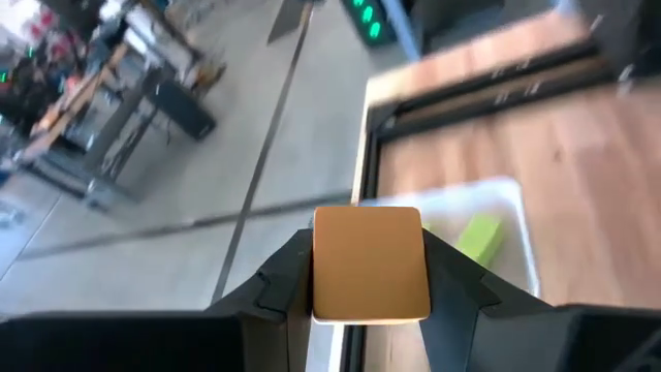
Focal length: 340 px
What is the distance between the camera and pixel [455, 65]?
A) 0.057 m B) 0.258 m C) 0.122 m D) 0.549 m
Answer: D
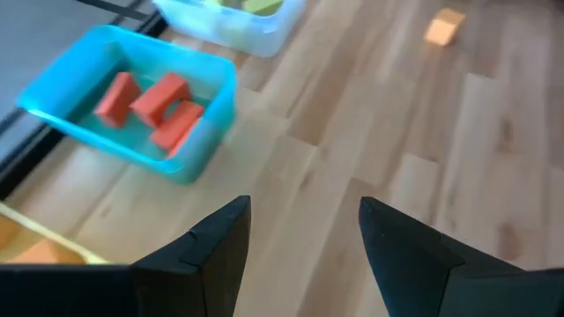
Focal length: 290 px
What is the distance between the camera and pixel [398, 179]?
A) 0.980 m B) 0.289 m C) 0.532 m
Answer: B
